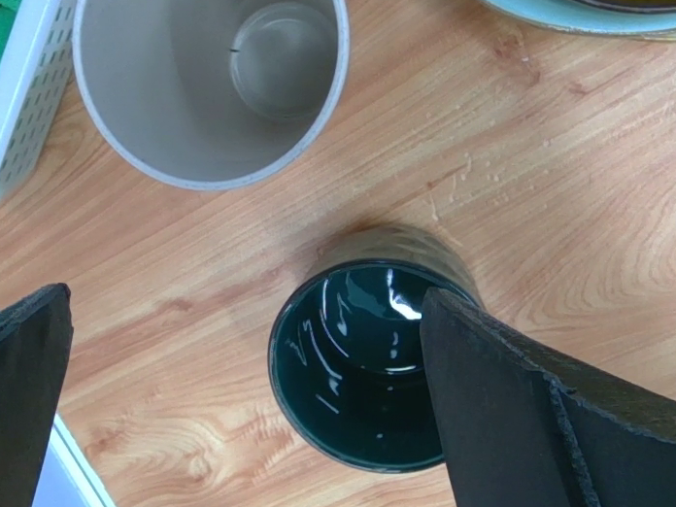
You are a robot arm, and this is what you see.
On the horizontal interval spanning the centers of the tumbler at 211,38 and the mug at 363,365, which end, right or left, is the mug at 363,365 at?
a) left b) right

b

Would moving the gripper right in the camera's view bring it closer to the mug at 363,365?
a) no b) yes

b

